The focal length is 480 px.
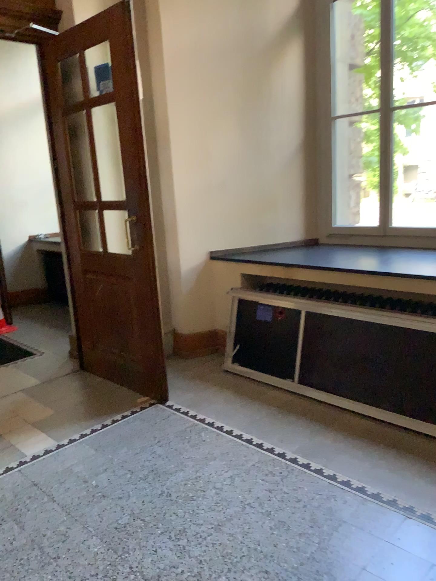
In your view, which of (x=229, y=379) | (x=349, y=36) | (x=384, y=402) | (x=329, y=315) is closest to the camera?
(x=384, y=402)

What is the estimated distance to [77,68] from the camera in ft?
11.2

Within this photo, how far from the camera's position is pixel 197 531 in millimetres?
2154

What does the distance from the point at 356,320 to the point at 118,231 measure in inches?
76.5

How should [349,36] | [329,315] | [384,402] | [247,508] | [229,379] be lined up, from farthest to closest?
[349,36]
[229,379]
[329,315]
[384,402]
[247,508]

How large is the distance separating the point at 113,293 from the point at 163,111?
5.07 feet

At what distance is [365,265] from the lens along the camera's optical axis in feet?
11.7

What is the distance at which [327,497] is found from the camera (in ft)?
7.64

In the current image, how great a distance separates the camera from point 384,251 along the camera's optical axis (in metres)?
4.09

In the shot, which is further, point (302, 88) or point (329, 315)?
point (302, 88)

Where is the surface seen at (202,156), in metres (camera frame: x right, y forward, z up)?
(-0.13, 4.09, 1.08)

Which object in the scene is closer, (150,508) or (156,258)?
(150,508)

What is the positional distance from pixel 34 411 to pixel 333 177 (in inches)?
124

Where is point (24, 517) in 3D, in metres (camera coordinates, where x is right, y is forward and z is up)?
(-0.92, 2.32, -1.12)

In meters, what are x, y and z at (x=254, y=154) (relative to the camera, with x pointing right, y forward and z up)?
(0.33, 4.25, 1.14)

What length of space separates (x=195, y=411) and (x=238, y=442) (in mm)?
515

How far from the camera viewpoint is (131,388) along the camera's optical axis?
369cm

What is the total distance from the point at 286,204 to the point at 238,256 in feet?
2.39

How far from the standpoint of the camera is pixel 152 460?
107 inches

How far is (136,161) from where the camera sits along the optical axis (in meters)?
3.18

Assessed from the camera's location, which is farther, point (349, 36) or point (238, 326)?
point (349, 36)

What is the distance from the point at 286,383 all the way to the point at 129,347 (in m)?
1.20

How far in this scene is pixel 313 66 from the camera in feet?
14.0
